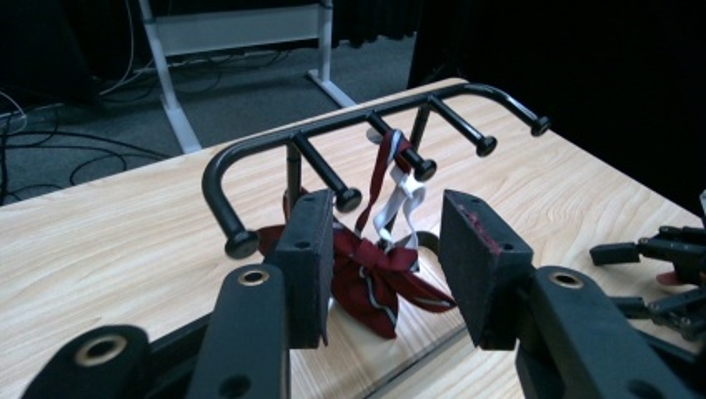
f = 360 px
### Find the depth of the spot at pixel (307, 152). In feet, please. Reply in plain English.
0.6 feet or so.

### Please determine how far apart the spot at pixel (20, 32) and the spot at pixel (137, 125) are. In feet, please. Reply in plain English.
Around 1.5 feet.

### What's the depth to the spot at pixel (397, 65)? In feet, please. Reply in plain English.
About 7.0 feet from the camera.

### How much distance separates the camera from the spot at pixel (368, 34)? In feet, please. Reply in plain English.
The spot at pixel (368, 34) sits about 7.4 feet away.

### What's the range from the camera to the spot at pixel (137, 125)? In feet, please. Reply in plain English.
Close to 5.0 feet.

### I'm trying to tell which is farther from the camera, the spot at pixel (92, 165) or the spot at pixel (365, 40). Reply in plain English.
That would be the spot at pixel (365, 40).

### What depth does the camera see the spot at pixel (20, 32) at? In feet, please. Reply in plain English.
It's about 3.9 feet away.

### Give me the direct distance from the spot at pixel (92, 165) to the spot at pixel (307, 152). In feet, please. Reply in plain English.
Around 5.0 feet, point to point.

